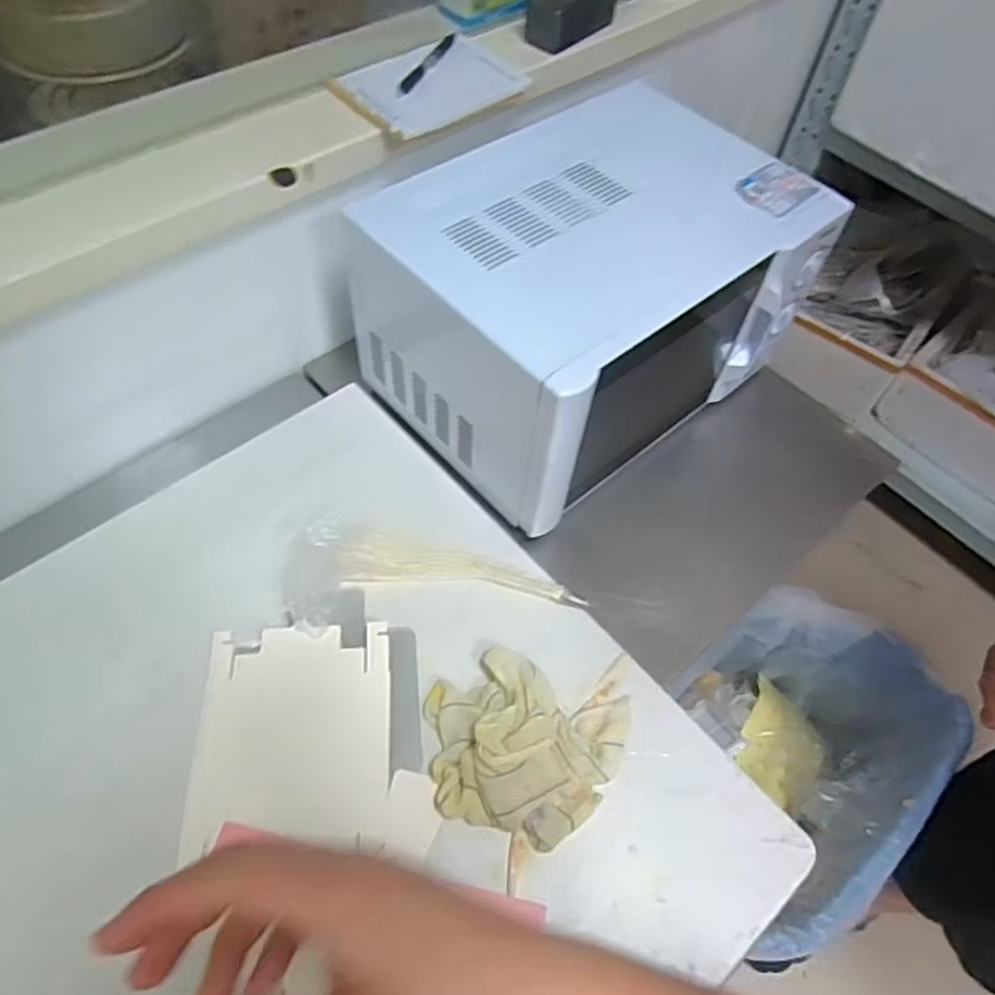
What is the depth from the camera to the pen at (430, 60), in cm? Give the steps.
Edges: (456, 35), (397, 94)
Real span parallel to the image plane ≈ 9.6 cm
Apparent span = √((456 − 397)² + (94 − 35)²) = 83 px
Focal length ≈ 710 px
Distance = focal length × real span / apparent span = 710 × 9.6 / 83 = 82.1 cm
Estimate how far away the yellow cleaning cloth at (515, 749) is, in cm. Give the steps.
Edges: (423, 716), (631, 716)
Real span parallel to the image plane ≈ 18.8 cm
Apparent span = 631 − 423 = 208 px
Distance = focal length × real span / apparent span = 710 × 18.8 / 208 = 64.2 cm
